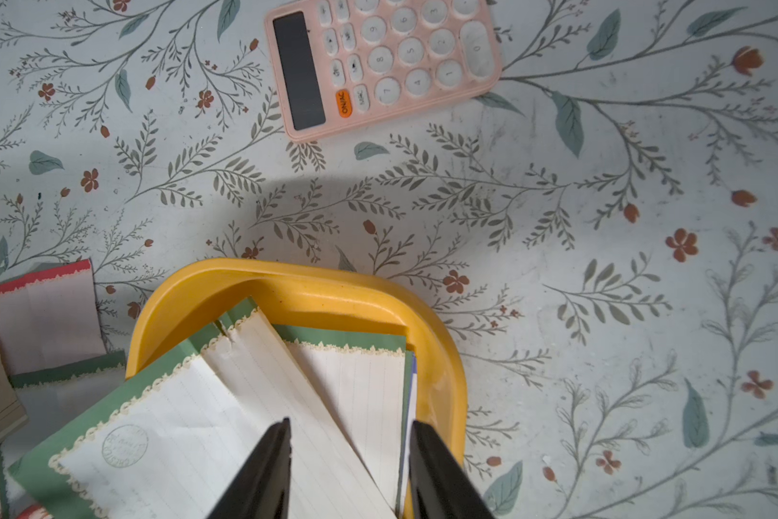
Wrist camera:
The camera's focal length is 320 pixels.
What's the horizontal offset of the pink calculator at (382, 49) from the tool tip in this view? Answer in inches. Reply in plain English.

The arm's lateral step to align the jaws with the pink calculator at (382, 49) is 0.6 in to the right.

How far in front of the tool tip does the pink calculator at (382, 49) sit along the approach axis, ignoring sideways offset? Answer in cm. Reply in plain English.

The remaining forward travel before the fingers are even with the pink calculator at (382, 49) is 17.4 cm.

